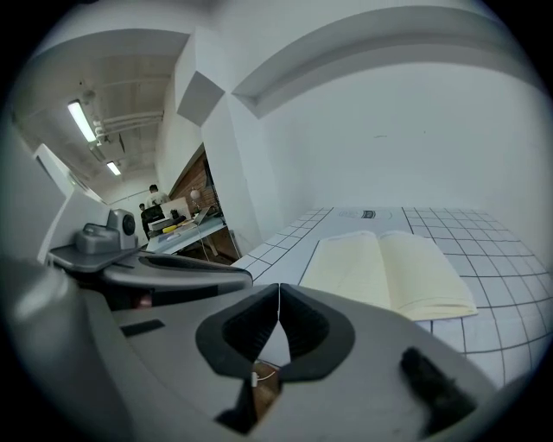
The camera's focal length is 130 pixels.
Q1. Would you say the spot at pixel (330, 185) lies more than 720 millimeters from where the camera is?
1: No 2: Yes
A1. 1

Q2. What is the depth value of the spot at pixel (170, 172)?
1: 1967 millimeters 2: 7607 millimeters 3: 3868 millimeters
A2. 1

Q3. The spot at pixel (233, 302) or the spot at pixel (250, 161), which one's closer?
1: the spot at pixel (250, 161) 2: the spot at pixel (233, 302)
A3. 2

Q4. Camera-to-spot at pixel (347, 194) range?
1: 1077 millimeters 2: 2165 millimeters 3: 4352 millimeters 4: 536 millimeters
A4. 4

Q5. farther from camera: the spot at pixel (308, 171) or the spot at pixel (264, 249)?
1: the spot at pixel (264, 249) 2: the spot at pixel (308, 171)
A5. 2

